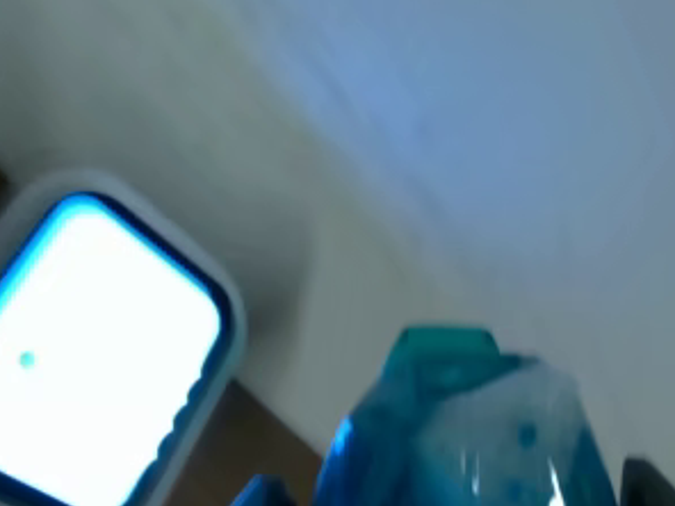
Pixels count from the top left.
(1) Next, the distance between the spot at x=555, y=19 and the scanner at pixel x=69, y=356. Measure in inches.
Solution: About 6.7 inches.
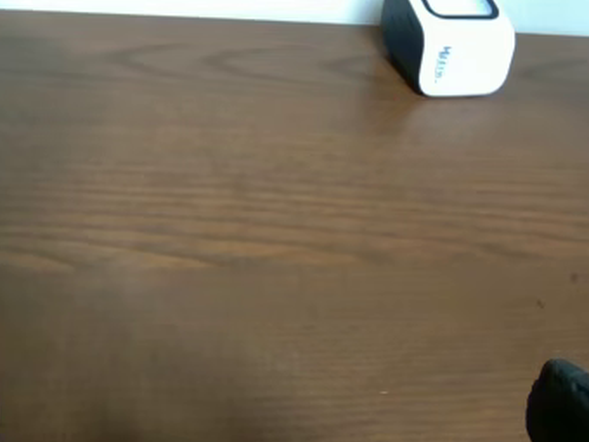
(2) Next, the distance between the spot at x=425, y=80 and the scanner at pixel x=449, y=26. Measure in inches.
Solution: About 1.8 inches.
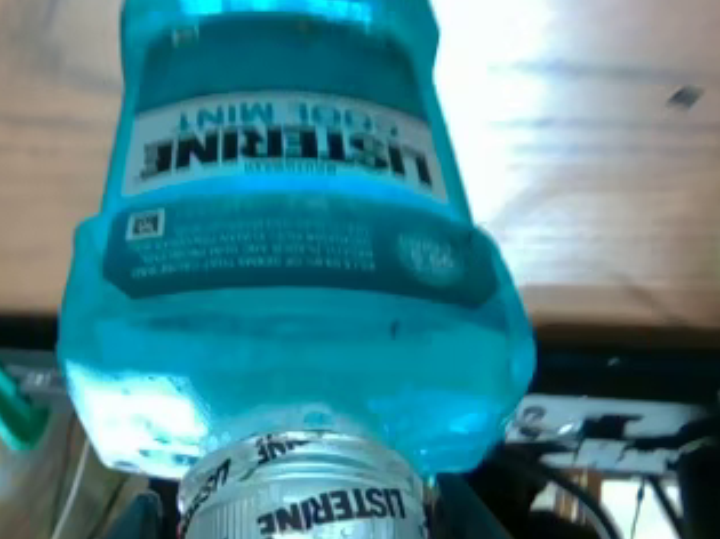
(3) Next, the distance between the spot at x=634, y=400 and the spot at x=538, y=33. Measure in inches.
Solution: About 6.9 inches.
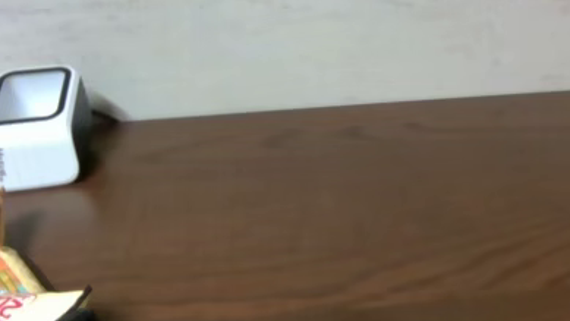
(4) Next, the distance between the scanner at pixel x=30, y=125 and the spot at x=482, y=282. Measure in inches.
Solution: About 16.6 inches.
